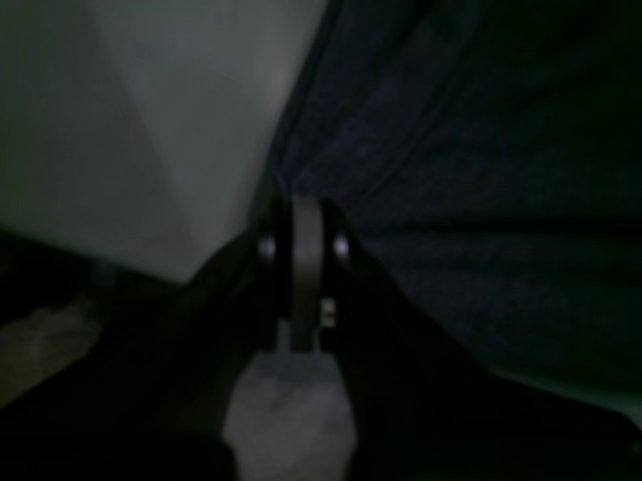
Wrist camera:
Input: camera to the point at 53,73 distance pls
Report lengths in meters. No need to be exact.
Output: It's roughly 0.15 m from the lens.
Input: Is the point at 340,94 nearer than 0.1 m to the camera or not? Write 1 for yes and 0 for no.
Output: 0
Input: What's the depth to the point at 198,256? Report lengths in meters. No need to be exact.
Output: Close to 0.17 m.
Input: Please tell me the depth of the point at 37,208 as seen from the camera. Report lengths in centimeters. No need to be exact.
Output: That's 16 cm.
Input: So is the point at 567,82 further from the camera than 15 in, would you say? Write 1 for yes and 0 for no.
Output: 0
